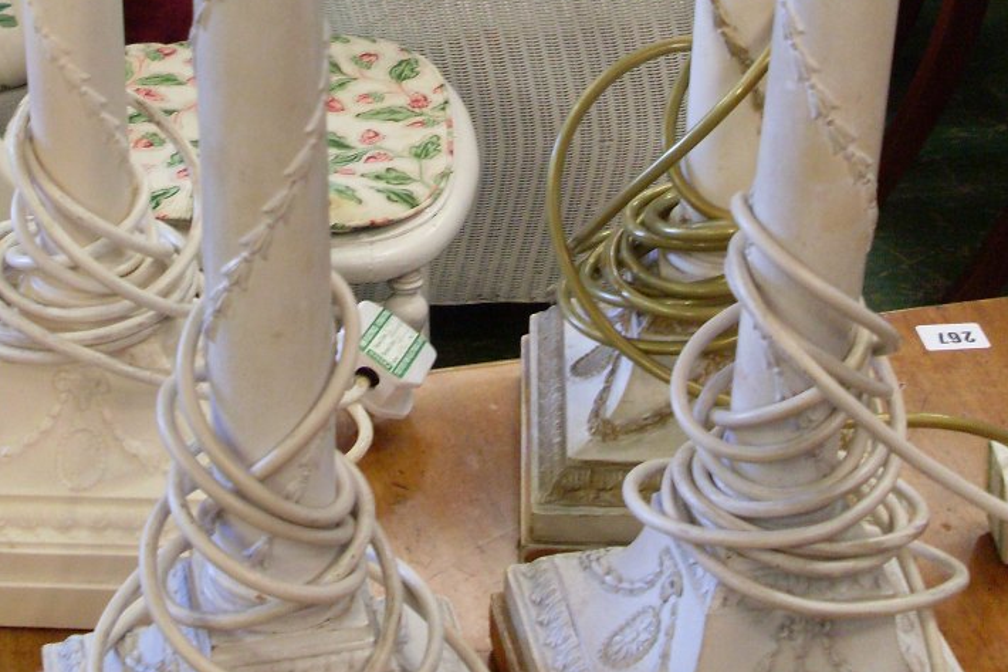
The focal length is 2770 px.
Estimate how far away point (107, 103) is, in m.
1.081
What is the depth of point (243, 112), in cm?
90.6
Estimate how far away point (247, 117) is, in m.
0.907
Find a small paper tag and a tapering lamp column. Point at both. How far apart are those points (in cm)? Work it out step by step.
Small paper tag: pixel (391, 361), depth ≈ 118.9 cm
Tapering lamp column: pixel (771, 463), depth ≈ 97.6 cm
Offset in the image plane ≈ 13.9 cm
Depth offset = 118.9 − 97.6 = 21.3 cm
Straight-line distance = √(offset in the image plane² + depth offset²) = √(13.9² + 21.3²) = 25.4 cm
